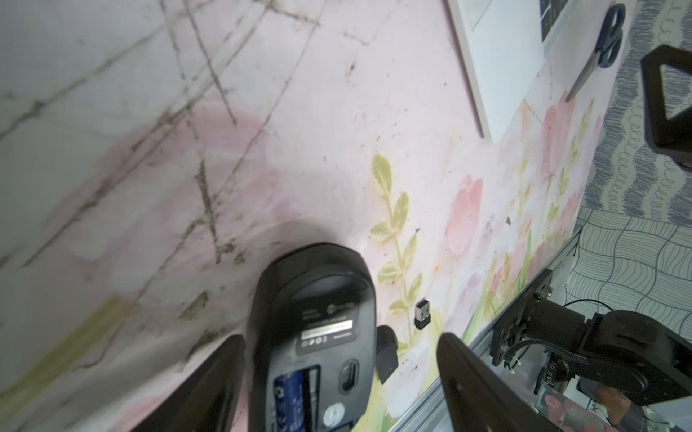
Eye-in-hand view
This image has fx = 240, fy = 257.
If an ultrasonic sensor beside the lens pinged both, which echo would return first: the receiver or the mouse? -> the mouse
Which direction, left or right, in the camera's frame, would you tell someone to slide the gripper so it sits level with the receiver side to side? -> right
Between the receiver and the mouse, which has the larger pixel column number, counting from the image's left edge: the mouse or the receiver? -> the receiver
